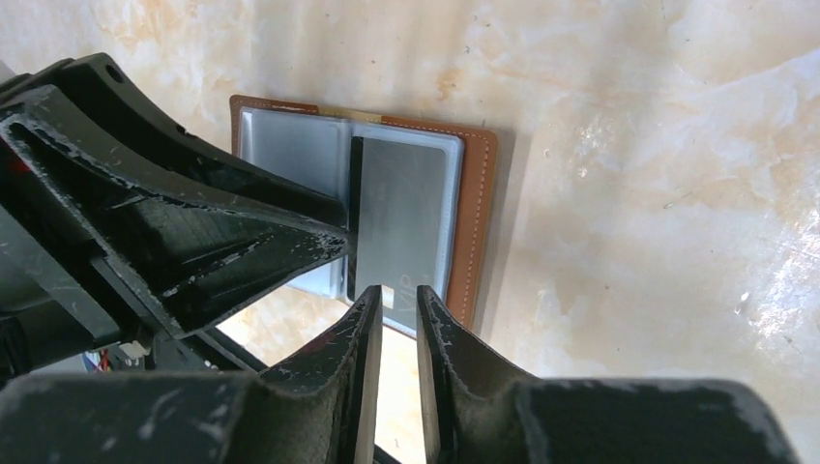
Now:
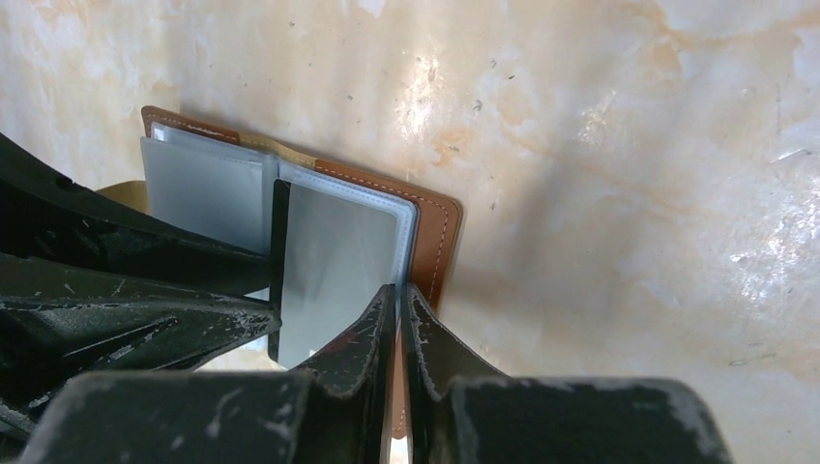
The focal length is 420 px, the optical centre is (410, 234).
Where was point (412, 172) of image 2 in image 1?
[422, 110]
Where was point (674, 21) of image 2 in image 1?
out of view
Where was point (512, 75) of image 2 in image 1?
[488, 24]
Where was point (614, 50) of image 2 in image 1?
out of view
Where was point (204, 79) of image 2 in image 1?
[257, 69]
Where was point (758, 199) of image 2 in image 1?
[663, 78]
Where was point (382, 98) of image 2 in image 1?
[397, 57]
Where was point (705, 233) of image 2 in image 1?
[633, 111]
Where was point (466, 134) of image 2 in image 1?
[460, 73]
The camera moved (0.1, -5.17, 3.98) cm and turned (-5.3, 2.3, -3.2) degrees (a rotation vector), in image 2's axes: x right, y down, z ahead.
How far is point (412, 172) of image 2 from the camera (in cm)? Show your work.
In image 1: (422, 110)
Lens distortion: small
With the camera's turn undone = (422, 110) rotated by (5.3, -2.3, 3.2) degrees = (413, 67)
Parallax in y = 67 - 172 = -105 px
Pixels from centre = 67 - 234 = -167 px
Depth = (focal length * move down - pixels from centre * move ahead) / parallax = (420 * (-5.17) - (-167) * 3.98) / (-105) = (-2171.4 - (-664.66)) / (-105) = -1506.74 / (-105) = 14.3 cm
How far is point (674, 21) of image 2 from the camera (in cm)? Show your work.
In image 1: out of view, so can't triangulate
Depth ≈ 9.5 cm
